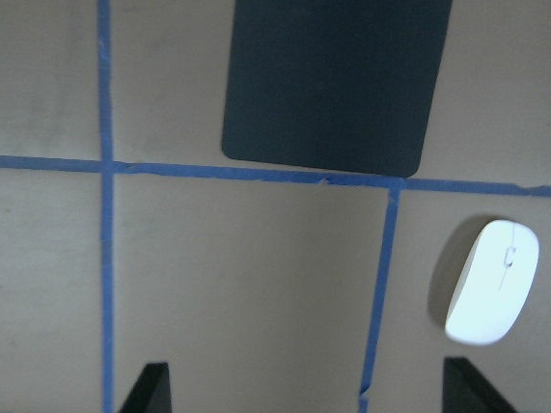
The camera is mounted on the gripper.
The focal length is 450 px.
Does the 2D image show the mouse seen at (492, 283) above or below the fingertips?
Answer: Above.
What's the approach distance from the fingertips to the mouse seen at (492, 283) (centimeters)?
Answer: Around 21.1 cm.
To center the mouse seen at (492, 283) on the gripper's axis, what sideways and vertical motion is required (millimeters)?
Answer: Right by 173 mm / down by 25 mm.
